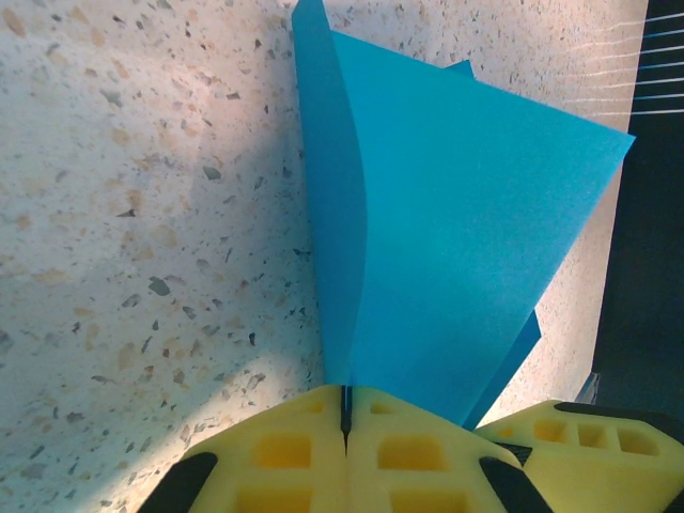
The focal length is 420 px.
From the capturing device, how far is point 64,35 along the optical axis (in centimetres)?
6.7

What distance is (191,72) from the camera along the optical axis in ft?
0.274

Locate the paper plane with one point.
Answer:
[460, 214]

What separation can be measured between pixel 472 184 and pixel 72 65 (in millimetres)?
94

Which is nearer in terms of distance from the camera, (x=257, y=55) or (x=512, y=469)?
(x=512, y=469)

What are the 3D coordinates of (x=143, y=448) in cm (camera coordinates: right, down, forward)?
(-4.2, 4.1, 8.8)

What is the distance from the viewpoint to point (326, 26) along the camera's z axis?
0.093m

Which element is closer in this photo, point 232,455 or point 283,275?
point 232,455

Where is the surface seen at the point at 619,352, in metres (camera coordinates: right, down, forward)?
(0.375, 0.130, 0.557)

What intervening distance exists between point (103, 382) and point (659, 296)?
629 millimetres

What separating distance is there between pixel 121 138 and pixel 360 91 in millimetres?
58

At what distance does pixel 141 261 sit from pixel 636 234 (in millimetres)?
603

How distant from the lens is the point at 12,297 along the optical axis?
0.067 m

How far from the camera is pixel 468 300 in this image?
0.125 meters

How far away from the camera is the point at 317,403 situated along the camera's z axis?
0.081m

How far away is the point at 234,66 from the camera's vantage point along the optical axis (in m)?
0.090

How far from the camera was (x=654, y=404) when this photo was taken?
1.782ft
